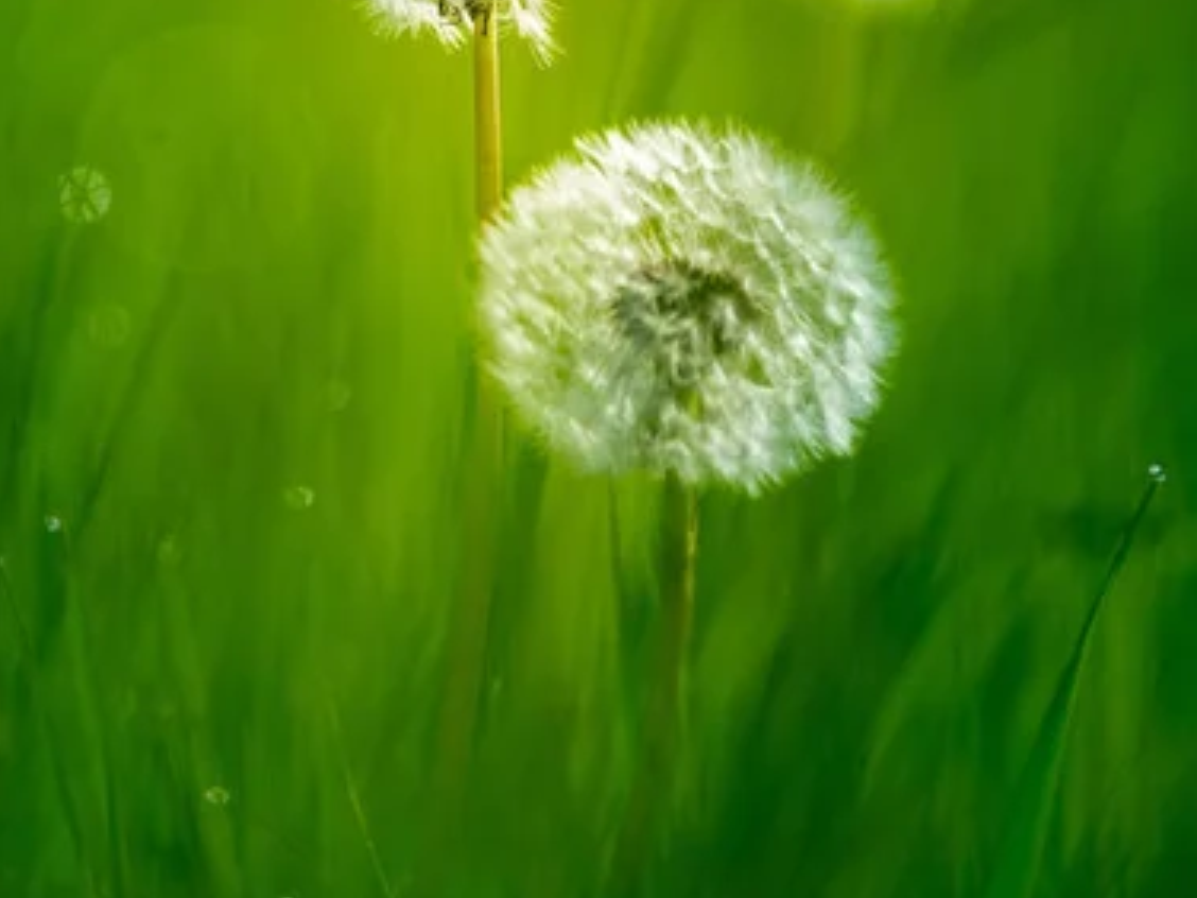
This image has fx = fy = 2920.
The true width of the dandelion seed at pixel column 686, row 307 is 4.3 cm.
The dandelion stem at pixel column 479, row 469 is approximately 0.3 cm in width.
